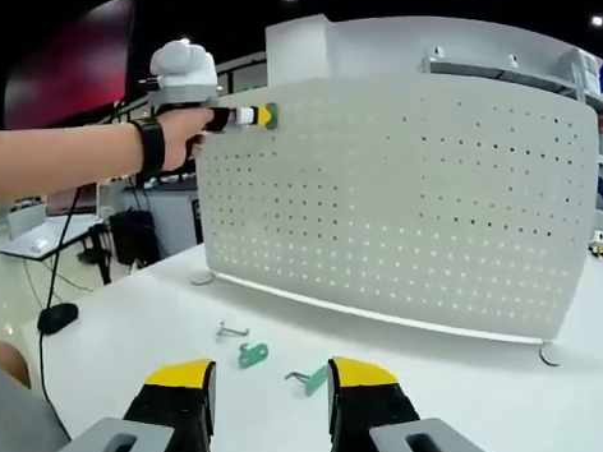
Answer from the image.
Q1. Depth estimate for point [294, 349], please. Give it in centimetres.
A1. It's about 35 centimetres away.

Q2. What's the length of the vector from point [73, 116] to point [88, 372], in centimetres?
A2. Straight line: 63 centimetres.

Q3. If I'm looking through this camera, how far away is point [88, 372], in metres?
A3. Somewhere near 0.24 metres.

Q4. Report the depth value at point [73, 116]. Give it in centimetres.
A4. Looks like 48 centimetres.

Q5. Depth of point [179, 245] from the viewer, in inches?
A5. The camera is 93 inches from point [179, 245].

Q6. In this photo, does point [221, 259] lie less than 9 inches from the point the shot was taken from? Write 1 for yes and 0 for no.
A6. 0

